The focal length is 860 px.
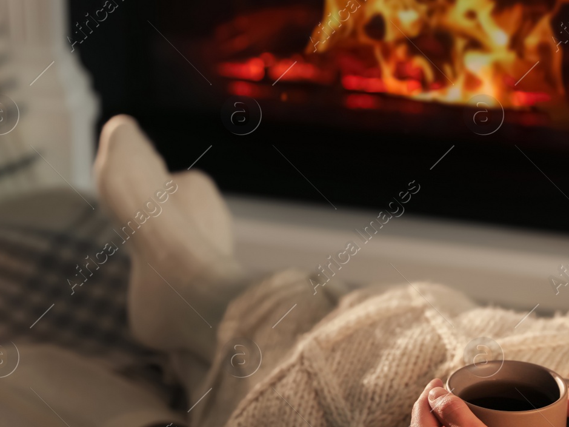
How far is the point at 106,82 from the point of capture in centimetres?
169

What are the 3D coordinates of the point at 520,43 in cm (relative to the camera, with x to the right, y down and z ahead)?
(38, -28, 138)

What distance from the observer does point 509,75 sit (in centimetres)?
140

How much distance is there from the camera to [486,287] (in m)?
1.38

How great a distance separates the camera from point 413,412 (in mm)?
575

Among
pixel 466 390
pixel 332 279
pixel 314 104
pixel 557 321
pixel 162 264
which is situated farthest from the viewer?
pixel 314 104

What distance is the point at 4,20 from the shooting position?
5.46 feet

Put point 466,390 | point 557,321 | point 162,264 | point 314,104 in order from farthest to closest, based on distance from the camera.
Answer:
1. point 314,104
2. point 162,264
3. point 557,321
4. point 466,390

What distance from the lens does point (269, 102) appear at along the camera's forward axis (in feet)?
5.17

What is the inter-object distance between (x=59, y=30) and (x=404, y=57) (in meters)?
0.66

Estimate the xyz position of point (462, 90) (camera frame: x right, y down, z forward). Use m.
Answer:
(0.30, -0.21, 1.43)

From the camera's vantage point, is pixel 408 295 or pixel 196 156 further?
pixel 196 156

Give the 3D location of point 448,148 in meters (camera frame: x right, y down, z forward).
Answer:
(0.28, -0.11, 1.47)

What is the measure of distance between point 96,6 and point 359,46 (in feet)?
1.69

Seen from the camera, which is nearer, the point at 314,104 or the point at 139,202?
the point at 139,202

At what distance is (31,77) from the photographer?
1.66m

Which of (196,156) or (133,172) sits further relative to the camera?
(196,156)

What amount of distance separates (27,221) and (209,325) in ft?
1.81

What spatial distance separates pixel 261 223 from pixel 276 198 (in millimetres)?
92

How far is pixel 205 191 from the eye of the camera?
3.78 ft

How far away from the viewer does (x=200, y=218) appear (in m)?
1.12

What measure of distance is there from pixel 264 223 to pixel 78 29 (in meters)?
0.52

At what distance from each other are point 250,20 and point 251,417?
0.99 m
